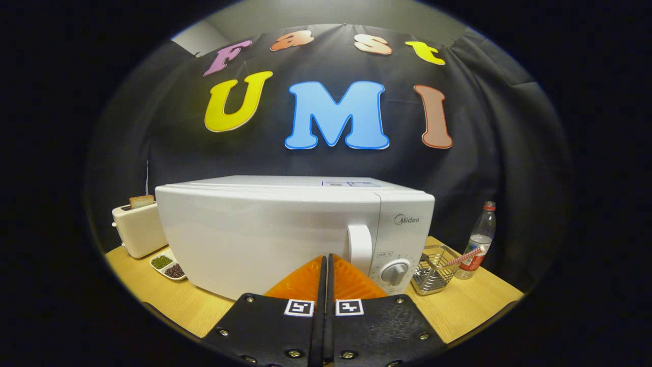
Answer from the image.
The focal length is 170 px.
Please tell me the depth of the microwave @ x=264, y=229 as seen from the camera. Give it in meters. 0.149 m
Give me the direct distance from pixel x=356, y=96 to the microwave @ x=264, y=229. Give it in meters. 0.540 m
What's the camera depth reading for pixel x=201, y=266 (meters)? 0.159 m
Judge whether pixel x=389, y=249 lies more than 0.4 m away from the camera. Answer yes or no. no
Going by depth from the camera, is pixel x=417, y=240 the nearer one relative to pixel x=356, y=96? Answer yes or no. yes
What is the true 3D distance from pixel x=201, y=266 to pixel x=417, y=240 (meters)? 0.288 m
